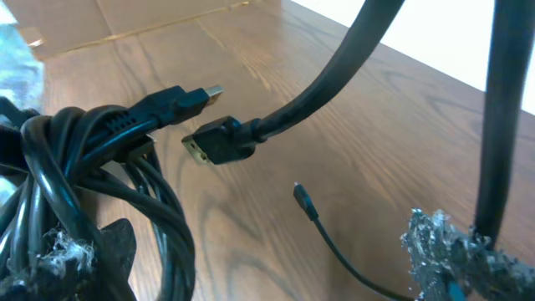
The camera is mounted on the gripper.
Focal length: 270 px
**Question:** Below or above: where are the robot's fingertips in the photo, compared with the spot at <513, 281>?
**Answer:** above

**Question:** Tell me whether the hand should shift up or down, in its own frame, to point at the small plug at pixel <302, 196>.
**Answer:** down

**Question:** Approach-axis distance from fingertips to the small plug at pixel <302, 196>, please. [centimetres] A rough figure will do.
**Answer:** roughly 27 cm

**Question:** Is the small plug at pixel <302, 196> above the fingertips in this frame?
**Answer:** yes

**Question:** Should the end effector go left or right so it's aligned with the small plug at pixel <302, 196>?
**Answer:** right

